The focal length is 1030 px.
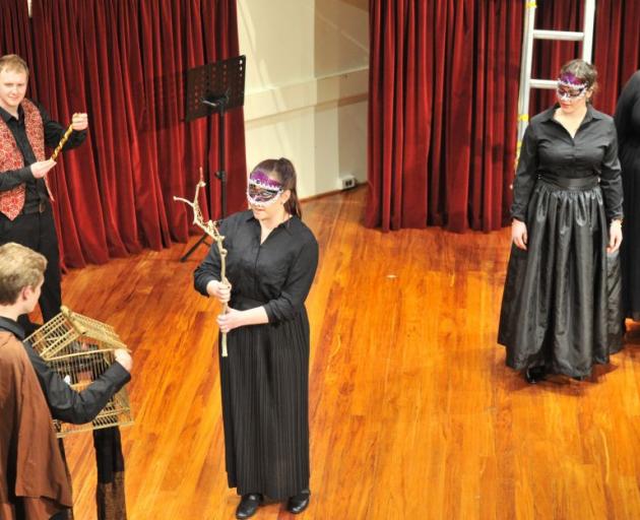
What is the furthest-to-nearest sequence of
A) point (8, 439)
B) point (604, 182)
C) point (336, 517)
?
point (604, 182), point (336, 517), point (8, 439)

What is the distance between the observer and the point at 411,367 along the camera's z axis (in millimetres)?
5031

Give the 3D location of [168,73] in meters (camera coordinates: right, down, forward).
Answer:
(-0.94, -1.16, 6.41)

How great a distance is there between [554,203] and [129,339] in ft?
7.46

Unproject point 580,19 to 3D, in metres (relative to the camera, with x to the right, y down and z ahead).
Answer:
(1.60, -1.48, 6.34)

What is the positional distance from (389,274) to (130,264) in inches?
63.1

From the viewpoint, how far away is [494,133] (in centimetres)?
667

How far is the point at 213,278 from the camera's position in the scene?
354 centimetres

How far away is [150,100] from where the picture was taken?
6.39 meters

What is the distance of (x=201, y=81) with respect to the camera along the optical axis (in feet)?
19.9

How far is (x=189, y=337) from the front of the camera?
537cm

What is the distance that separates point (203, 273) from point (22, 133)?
63.2 inches

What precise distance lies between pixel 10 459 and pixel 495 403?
250 cm

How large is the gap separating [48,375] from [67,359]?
0.25 metres

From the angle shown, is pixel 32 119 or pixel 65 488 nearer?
pixel 65 488

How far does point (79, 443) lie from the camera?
4.43m

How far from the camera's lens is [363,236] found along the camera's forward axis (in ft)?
22.5

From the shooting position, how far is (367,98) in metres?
7.75

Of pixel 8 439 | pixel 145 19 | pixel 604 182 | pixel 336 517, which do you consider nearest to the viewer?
pixel 8 439

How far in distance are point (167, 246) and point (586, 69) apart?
3205 millimetres

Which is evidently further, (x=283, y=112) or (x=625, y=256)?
(x=283, y=112)

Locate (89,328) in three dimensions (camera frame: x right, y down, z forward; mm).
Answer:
(-649, 193, 2910)
